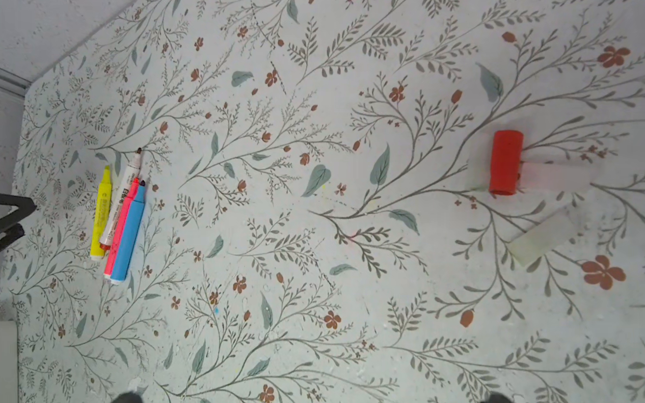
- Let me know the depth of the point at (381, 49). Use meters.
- approx. 0.310 meters
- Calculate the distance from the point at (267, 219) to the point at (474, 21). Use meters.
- approx. 0.231 meters
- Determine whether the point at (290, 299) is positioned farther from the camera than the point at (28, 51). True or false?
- false
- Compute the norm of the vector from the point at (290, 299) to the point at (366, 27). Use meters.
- approx. 0.239 meters
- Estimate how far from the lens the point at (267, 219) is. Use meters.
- approx. 0.334 meters
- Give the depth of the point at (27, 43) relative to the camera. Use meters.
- approx. 0.656 meters
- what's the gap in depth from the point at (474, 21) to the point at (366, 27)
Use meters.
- approx. 0.048 meters
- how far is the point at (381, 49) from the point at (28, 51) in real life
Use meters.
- approx. 0.737 meters
